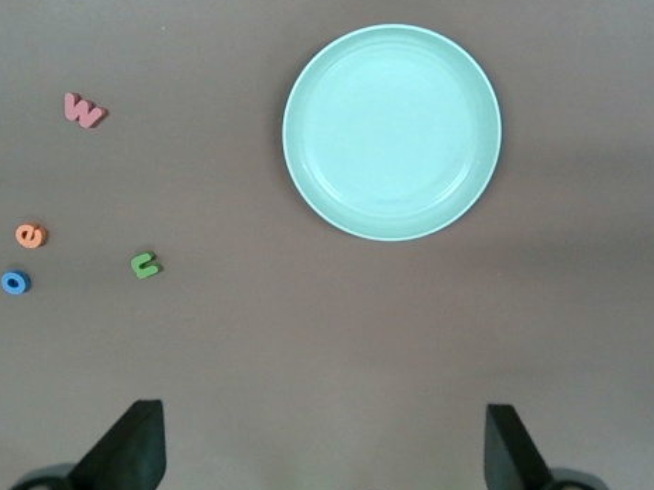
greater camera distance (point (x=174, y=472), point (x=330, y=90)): Point (x=174, y=472).
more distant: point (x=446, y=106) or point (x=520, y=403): Point (x=520, y=403).
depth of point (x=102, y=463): 0.12 meters.
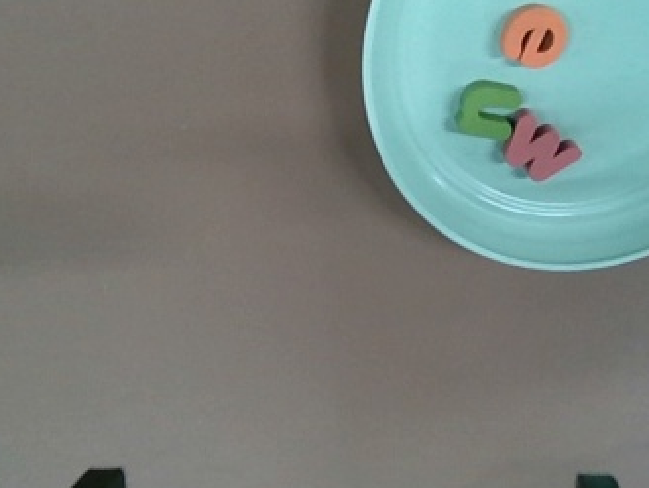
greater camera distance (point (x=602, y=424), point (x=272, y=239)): Point (x=602, y=424).
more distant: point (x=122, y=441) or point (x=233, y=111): Point (x=122, y=441).
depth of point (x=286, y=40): 0.31 meters.
